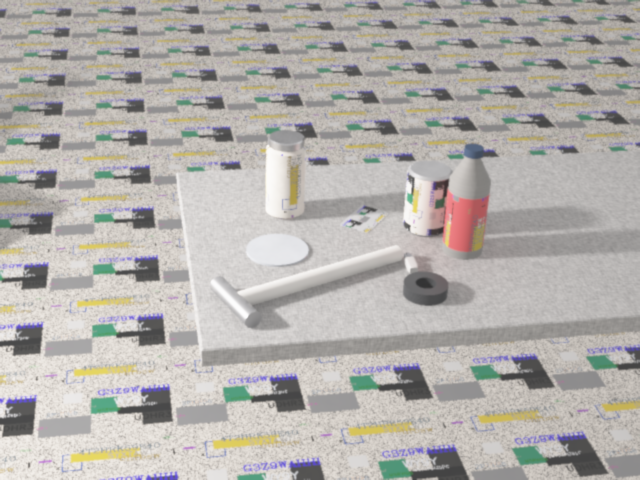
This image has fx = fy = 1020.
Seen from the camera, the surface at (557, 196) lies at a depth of 1.86 m.
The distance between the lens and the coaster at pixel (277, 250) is 1.64 m.
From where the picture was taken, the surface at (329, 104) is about 4.33 m away.
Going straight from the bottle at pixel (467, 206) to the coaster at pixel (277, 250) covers 0.31 m.
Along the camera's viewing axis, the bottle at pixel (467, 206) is 1.60 m out.
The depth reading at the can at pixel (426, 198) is 1.67 m.
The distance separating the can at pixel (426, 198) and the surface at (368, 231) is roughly 0.12 m.
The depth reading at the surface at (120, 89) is 4.40 m.
